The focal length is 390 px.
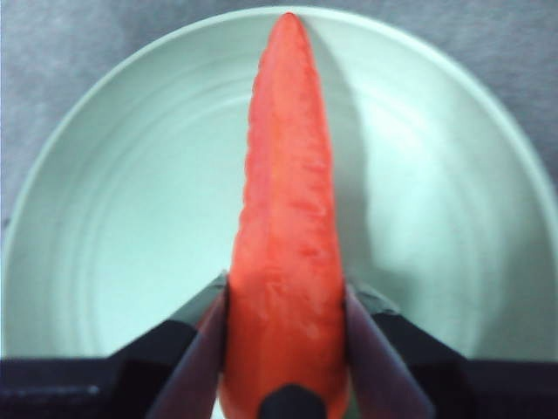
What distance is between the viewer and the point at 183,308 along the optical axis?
0.104 m

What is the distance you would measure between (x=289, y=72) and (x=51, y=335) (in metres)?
0.140

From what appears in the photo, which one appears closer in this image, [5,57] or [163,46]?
[163,46]

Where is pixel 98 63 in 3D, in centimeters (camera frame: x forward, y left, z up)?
(21.0, 9.9, 7.7)

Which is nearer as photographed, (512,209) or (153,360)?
(153,360)

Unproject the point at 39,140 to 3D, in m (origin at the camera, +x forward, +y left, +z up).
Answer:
(0.209, 0.130, 0.036)

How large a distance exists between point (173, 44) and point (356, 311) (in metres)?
0.128

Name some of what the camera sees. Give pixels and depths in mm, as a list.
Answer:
- carrot (287, 219): 115 mm
- green plate (105, 219): 175 mm

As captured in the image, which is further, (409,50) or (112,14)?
(112,14)

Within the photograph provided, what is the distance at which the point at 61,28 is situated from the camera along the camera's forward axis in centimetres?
22.4

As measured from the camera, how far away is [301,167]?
0.122 metres

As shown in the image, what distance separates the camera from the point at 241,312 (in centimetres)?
11.1

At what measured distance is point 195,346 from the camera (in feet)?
0.290

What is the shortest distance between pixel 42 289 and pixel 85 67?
11.9 cm

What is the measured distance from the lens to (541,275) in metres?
0.121

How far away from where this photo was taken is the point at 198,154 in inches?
6.85

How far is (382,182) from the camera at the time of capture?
0.505 ft
